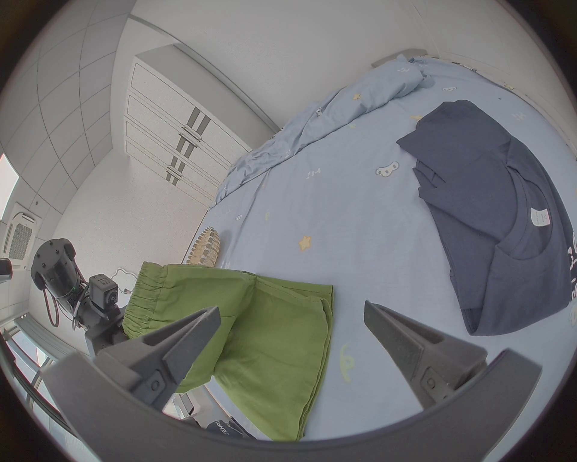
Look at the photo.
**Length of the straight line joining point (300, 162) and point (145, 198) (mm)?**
3059mm

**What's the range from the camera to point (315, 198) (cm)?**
39.3cm

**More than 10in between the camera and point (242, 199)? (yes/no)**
yes

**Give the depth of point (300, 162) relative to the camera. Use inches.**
22.2in

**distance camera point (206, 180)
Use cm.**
181.3cm

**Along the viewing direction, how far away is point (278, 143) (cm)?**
71.0cm

